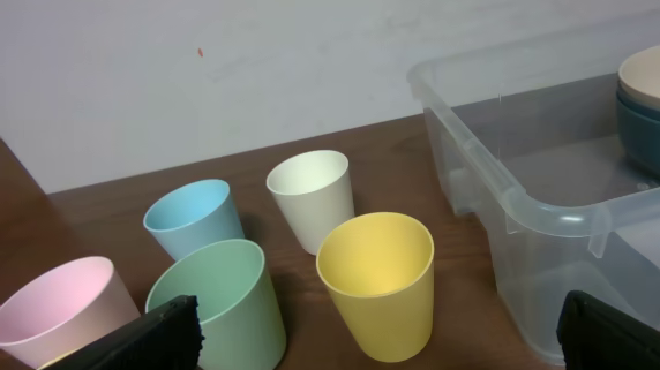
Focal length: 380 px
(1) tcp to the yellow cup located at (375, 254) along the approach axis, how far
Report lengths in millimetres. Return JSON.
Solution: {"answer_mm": 158}
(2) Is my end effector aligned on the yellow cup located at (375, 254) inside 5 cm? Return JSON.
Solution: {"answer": false}
